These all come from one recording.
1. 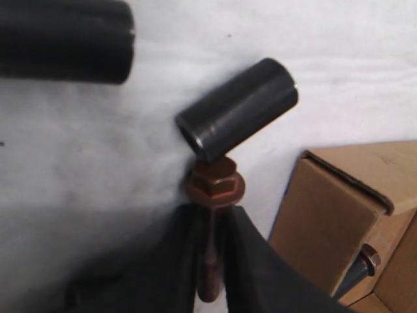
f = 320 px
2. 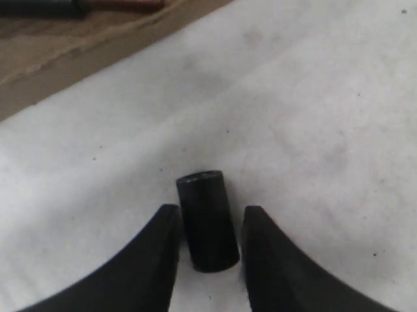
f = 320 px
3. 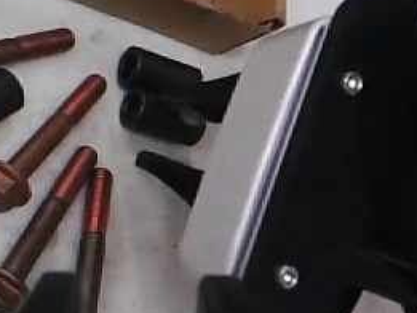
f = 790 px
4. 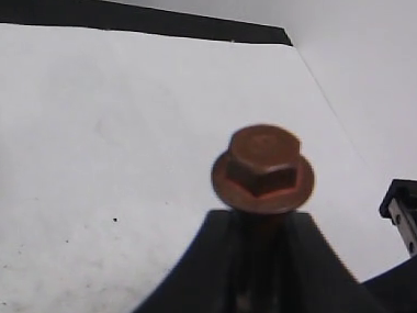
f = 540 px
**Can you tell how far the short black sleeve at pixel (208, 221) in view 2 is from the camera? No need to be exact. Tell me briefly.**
The depth is 11 cm.

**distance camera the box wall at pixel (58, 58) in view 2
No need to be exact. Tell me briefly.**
Estimated at 10 cm.

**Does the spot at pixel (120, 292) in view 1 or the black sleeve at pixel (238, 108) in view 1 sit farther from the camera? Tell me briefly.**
The black sleeve at pixel (238, 108) in view 1 is further.

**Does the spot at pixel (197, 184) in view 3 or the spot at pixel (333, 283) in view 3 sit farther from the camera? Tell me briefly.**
That's the spot at pixel (197, 184) in view 3.

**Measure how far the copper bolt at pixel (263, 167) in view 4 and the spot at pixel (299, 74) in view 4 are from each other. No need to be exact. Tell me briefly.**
approx 77 cm

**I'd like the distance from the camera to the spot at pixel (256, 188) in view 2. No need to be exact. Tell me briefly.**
That's 12 cm.

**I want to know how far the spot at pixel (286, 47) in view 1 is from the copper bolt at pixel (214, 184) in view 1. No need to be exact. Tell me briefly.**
Close to 5 cm.

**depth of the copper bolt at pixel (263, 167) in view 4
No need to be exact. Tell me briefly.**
Roughly 10 cm.

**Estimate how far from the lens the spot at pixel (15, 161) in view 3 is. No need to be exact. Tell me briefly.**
27 cm, roughly.

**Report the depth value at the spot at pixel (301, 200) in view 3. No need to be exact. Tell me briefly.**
Looks like 18 cm.

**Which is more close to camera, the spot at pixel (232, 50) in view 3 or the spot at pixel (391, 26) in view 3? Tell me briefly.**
That would be the spot at pixel (391, 26) in view 3.

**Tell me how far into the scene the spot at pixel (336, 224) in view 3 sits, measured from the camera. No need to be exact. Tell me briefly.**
Roughly 18 cm.

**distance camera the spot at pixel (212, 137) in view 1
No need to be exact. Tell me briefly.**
Somewhere near 9 cm.

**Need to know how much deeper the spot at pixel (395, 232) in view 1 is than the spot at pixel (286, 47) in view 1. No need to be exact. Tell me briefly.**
The spot at pixel (395, 232) in view 1 is 13 cm farther back.

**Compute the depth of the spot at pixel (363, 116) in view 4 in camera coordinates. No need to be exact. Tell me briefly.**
It's 81 cm away.

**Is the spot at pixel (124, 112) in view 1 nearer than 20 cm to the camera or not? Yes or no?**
Yes

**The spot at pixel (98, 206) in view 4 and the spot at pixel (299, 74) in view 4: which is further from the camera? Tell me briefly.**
It's the spot at pixel (299, 74) in view 4.

